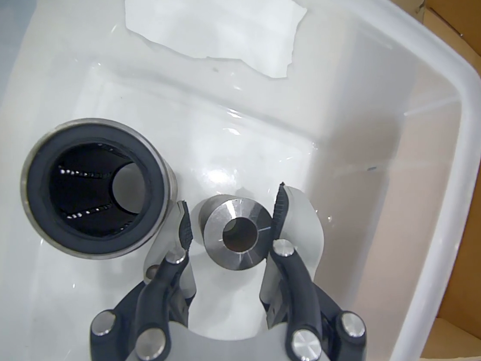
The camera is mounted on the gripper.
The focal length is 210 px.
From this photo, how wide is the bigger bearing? 5.1 cm
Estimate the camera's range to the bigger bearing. That's 7.8 cm.
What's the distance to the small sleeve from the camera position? Close to 10.5 cm.
